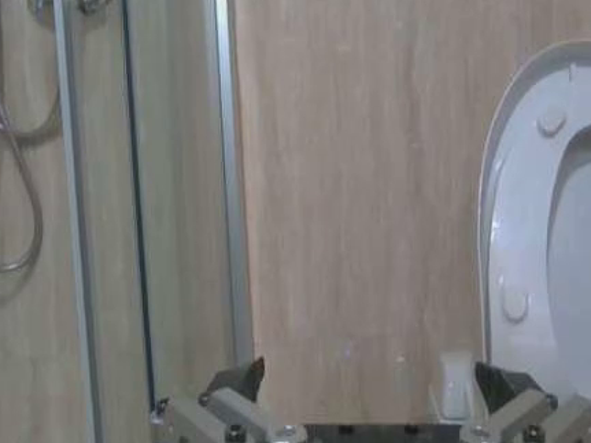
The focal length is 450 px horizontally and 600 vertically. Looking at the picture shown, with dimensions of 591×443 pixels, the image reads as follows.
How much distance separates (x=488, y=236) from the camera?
589 millimetres

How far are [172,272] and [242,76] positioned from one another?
41.5 centimetres

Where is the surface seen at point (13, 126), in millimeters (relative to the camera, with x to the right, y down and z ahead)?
(-586, -148, 1015)

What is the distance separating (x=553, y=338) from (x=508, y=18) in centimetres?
55.0

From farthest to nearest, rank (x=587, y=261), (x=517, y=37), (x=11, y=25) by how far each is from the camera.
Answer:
(x=11, y=25), (x=517, y=37), (x=587, y=261)

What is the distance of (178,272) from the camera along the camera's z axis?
0.72 m

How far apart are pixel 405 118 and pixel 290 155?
25.0 cm

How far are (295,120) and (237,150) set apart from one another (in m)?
0.13

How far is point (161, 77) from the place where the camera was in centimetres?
71.1

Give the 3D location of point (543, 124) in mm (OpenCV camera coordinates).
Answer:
(357, -106, 597)

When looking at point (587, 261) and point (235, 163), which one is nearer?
point (587, 261)

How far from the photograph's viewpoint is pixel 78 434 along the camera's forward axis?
1.02 m

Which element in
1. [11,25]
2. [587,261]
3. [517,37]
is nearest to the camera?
[587,261]

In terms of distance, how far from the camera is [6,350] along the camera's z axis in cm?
103.9

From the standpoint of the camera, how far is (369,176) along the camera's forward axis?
92.8 centimetres

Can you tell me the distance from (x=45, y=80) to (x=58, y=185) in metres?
0.17

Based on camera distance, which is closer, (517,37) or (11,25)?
(517,37)

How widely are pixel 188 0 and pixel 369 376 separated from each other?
668mm

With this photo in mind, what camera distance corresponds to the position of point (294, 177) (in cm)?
95.6

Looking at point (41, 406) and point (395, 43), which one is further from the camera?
point (41, 406)

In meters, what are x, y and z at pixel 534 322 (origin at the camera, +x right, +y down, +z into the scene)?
(0.315, 0.101, 0.547)

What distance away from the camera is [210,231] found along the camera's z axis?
91.4 cm

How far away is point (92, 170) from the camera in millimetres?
543
